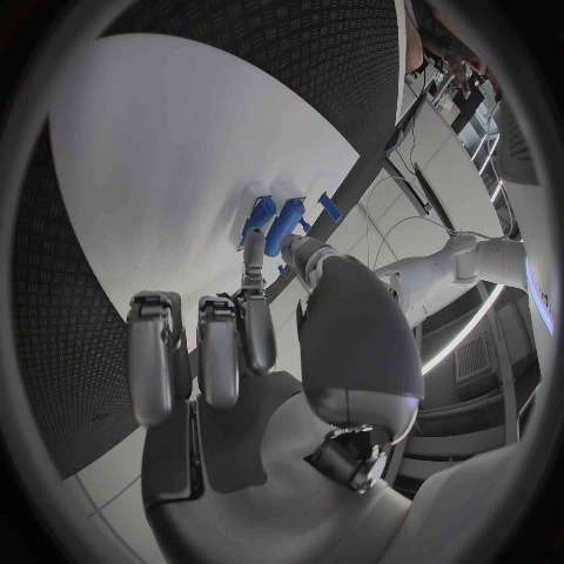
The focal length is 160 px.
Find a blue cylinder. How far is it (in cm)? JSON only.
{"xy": [293, 210], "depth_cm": 14.4}
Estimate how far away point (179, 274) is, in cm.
11.7
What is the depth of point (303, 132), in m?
0.108
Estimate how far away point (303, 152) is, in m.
0.130
